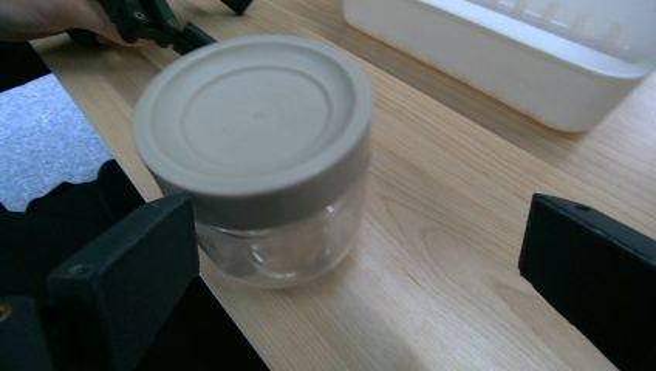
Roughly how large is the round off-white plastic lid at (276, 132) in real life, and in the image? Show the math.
True size ≈ 7.5 cm
Endpoints: (133, 132), (367, 132)
Size in the image = 367 - 133 = 234 px
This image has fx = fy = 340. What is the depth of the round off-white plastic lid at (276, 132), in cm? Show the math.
Depth = focal length · true size / size in the image = 340 · 7.5 / 234 = 10.9 cm
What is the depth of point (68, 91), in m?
0.253
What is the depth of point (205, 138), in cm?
11.1
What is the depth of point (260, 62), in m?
0.132
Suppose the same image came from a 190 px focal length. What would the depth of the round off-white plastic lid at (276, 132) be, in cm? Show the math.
Depth = focal length · true size / size in the image = 190 · 7.5 / 234 = 6.1 cm
